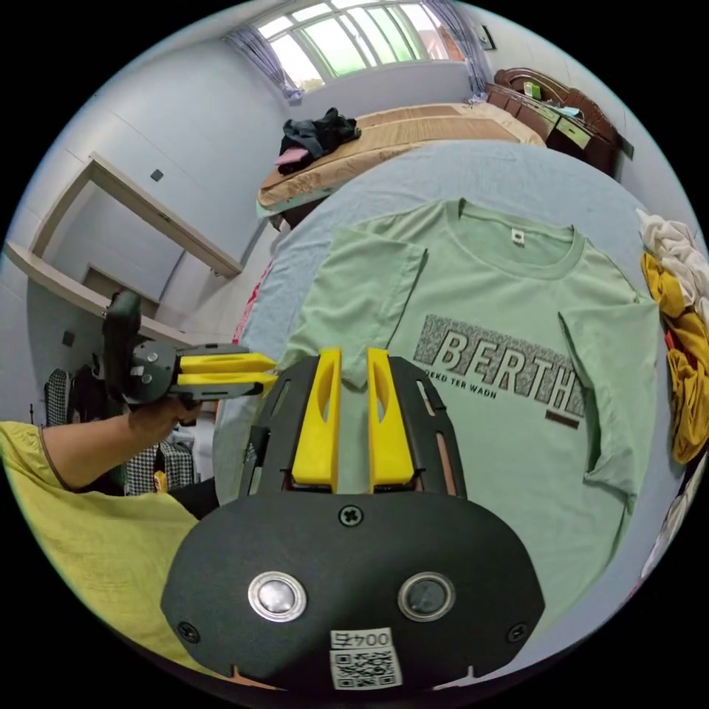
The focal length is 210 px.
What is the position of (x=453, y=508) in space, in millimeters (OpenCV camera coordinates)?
(28, 42, 45)

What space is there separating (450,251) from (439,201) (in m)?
0.124

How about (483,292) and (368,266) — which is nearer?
(483,292)

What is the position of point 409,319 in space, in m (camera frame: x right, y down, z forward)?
(0.077, -0.058, 0.285)

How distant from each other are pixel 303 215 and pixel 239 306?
4.100ft

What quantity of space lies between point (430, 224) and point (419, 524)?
0.409 meters

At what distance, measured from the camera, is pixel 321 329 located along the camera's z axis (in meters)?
0.320

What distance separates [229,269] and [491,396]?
3.090 m

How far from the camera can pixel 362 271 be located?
12.91 inches

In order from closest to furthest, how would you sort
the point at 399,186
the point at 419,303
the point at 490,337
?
the point at 490,337 < the point at 419,303 < the point at 399,186

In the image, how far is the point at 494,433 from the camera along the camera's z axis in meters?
0.205

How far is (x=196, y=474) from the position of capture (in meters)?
0.972

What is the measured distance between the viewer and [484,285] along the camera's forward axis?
0.254 meters

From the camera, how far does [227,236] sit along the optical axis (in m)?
2.048

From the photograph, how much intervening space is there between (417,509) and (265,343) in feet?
1.293

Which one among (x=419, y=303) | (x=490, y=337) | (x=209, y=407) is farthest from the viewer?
(x=209, y=407)

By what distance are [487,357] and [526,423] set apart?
98mm

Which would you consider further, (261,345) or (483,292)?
(261,345)

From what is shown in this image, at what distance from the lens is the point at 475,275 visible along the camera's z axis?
262mm

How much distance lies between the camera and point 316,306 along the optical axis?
0.333 metres

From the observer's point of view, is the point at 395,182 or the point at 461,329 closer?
the point at 461,329

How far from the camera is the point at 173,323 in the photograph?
2993 millimetres

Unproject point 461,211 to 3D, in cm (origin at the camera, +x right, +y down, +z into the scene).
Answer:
(19.9, -27.8, 29.7)
